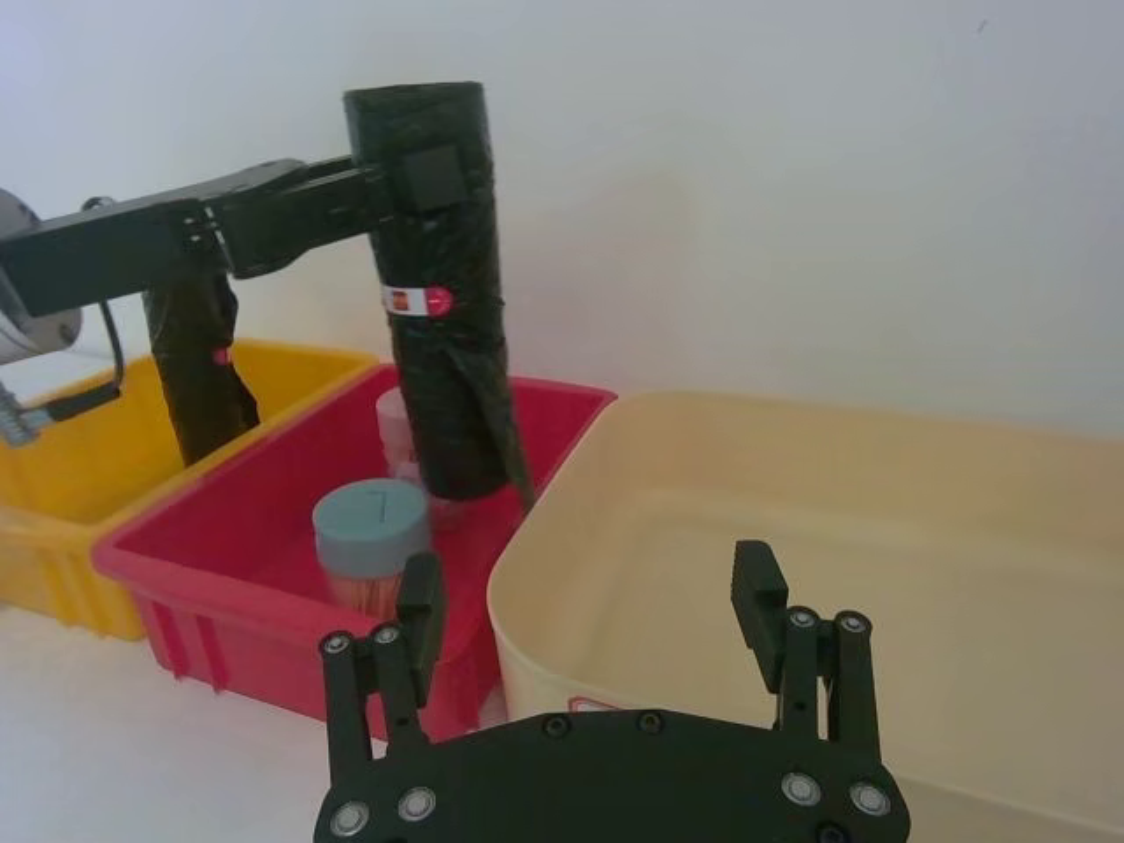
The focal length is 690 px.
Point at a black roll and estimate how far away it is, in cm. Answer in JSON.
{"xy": [424, 132], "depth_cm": 22.4}
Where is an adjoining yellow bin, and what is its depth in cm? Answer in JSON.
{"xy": [99, 466], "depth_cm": 47.5}
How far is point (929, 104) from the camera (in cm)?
37.8
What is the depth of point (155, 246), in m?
0.231
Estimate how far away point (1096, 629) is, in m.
0.347
